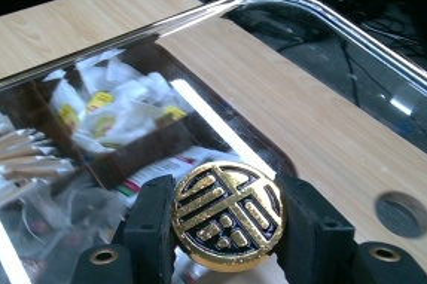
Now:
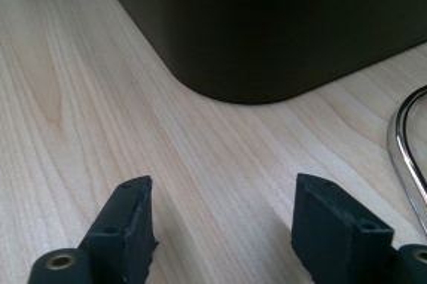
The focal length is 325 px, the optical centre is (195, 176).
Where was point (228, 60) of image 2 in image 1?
out of view
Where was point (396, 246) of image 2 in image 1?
on the gripper
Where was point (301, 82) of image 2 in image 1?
out of view
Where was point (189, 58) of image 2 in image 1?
out of view
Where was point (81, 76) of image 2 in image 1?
out of view
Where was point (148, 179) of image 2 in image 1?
on the gripper
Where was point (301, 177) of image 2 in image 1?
on the gripper
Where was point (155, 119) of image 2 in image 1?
out of view
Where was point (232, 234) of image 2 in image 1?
out of view
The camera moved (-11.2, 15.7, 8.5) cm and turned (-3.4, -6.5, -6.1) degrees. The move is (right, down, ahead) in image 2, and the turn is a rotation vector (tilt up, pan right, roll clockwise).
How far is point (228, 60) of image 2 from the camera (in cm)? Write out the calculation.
In image 1: out of view, so can't triangulate
Depth ≈ 12.1 cm
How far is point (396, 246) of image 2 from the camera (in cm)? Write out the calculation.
In image 1: it moves with the camera, so can't triangulate
Depth ≈ 10.6 cm
